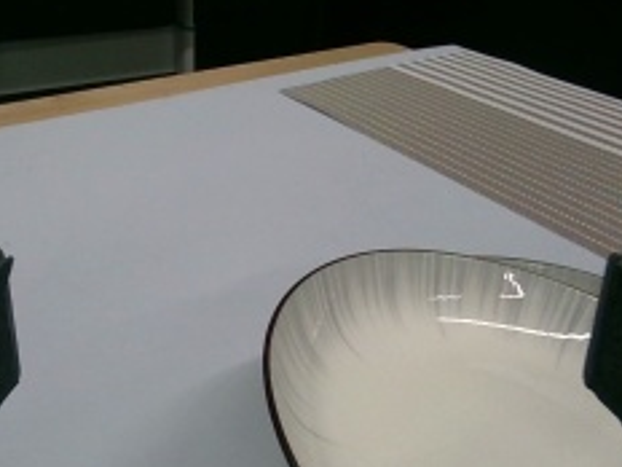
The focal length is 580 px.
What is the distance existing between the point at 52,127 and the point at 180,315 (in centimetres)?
23.8

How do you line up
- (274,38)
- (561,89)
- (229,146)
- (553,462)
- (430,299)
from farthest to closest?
1. (274,38)
2. (561,89)
3. (229,146)
4. (430,299)
5. (553,462)

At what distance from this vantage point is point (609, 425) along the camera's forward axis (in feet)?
0.793

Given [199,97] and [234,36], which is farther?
[234,36]

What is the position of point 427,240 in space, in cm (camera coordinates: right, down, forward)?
(6.7, 0.4, 35.4)

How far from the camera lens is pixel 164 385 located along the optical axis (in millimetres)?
233

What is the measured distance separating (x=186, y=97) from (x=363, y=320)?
330 mm

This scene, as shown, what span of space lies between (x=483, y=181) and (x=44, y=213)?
0.968 ft

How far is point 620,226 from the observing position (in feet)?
1.285

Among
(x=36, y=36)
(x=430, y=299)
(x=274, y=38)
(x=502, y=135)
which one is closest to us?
(x=430, y=299)

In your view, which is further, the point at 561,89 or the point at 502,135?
the point at 561,89

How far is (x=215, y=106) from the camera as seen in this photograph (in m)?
0.490

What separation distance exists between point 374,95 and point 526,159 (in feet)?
0.494

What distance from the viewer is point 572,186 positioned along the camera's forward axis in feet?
1.418

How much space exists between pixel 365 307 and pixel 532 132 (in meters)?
0.328

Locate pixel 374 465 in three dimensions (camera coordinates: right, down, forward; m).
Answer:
(0.021, 0.081, 0.205)

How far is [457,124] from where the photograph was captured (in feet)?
1.654

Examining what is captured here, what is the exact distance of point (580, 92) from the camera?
60.8 cm

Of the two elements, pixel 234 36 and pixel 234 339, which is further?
pixel 234 36

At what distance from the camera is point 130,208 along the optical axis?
0.340 meters

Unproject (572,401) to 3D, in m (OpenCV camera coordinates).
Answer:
(0.105, 0.068, 0.248)

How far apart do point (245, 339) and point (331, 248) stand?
9.2cm

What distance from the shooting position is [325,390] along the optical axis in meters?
0.210
